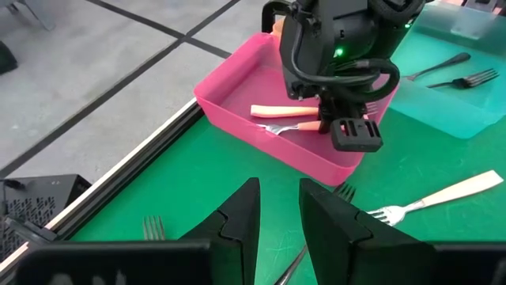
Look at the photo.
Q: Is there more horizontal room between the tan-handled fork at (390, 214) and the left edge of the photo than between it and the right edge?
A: Yes
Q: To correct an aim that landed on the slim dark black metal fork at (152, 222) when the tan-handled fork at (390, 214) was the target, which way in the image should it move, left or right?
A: Right
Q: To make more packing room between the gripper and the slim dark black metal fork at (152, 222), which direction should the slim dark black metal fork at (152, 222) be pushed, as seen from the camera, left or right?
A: Left
